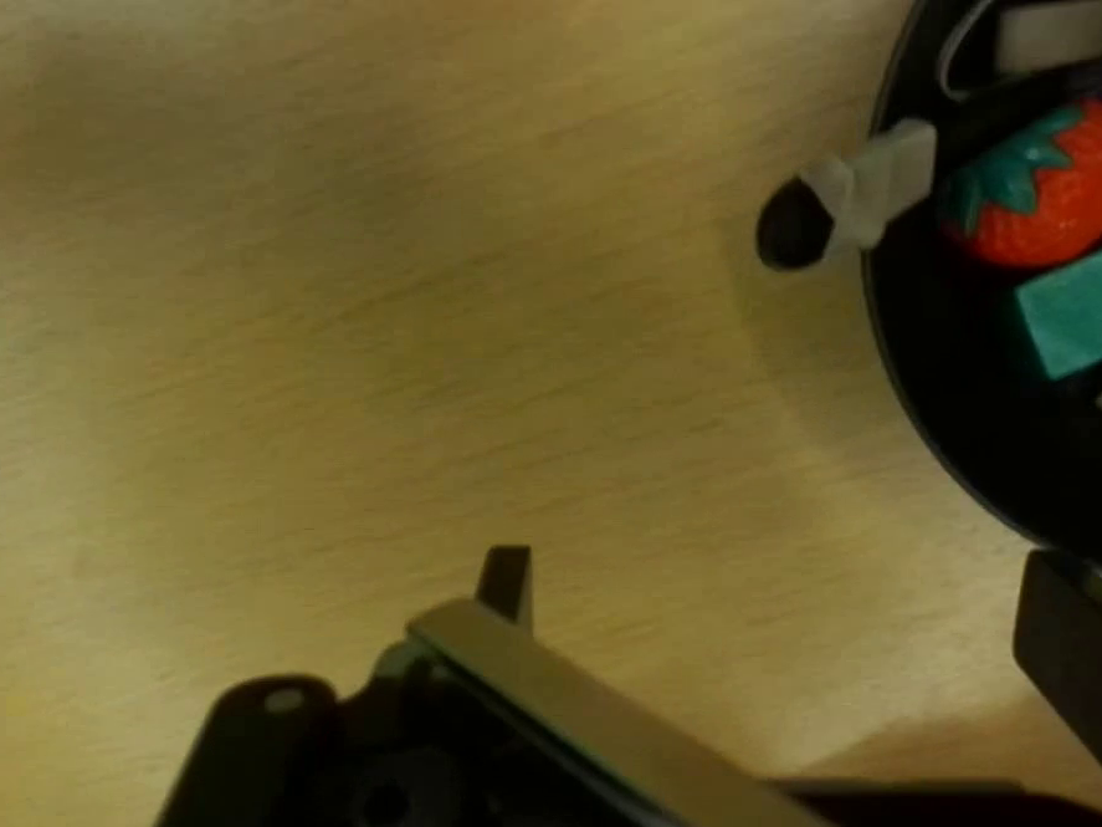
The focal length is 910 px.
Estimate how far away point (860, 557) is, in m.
0.280
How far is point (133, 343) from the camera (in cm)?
27.8
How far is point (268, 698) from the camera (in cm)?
10.3
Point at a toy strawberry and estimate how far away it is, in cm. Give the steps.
Pixel: (1030, 203)
Edge pixels: (1011, 138), (1079, 256)
Apparent size = sqrt((1079 - 1011)^2 + (256 - 138)^2) = 136 px
Actual size ≈ 3.3 cm
Distance from the camera = focal length * actual size / apparent size = 910 * 3.3 / 136 = 22.1 cm
